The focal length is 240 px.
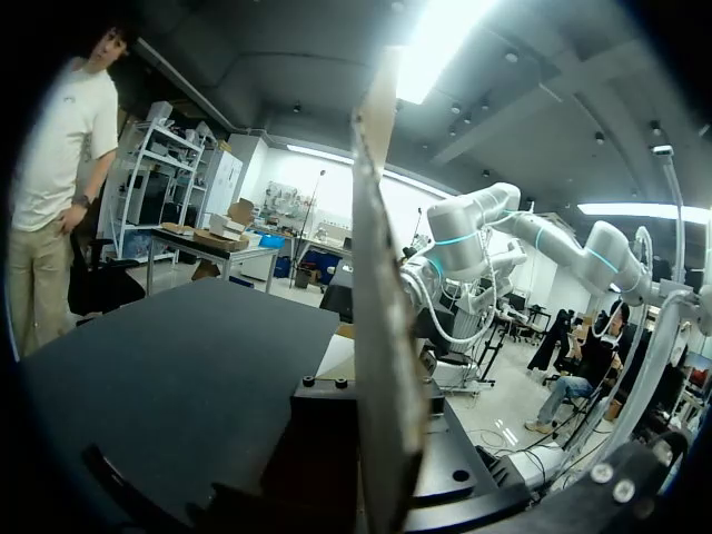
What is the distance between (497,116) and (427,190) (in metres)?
2.744

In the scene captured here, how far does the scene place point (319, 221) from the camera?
4.572 meters

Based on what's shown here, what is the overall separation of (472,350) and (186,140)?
4.057 m

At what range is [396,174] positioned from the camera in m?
4.308

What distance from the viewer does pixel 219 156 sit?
2.699m

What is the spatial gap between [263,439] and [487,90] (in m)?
3.395

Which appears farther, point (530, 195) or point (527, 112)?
point (530, 195)

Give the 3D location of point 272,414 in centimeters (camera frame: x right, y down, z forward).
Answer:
(-12.6, 18.5, 25.4)

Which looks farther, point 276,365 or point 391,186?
point 391,186

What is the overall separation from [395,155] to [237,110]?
10.197ft

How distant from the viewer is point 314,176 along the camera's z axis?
443.9 centimetres

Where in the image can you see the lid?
[379, 277]

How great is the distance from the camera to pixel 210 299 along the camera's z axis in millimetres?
517

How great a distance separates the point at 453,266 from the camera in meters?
0.493

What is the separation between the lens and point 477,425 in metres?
1.325

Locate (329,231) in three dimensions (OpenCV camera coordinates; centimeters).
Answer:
(-71.8, -85.1, 451.2)

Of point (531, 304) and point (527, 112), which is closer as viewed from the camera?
point (527, 112)

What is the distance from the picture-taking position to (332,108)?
3.372 m
